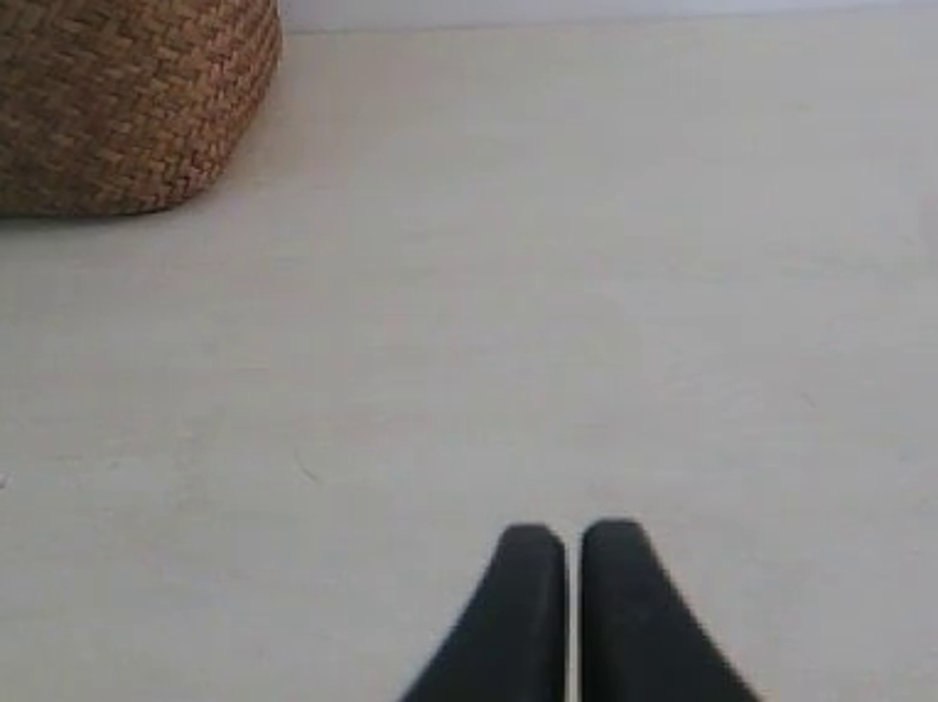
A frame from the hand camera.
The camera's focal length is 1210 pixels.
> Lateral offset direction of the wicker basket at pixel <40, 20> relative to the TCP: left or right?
Left.
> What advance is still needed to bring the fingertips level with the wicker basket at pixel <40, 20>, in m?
0.373 m.
